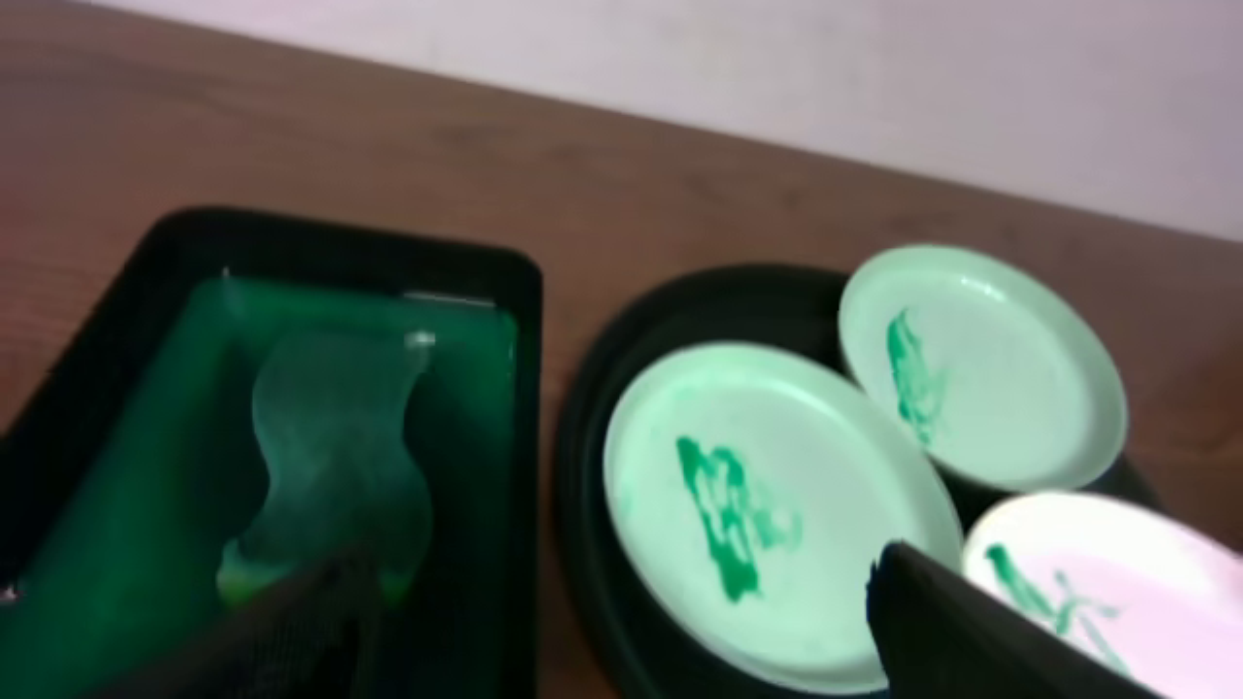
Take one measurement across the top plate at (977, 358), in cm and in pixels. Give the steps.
Real span ≈ 18.6 cm
Edge pixels: (873, 261), (1101, 475)
Apparent span = √((1101 - 873)² + (475 - 261)²) = 313 px
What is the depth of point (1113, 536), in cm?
33.8
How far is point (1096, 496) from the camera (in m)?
0.343
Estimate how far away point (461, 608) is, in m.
0.253
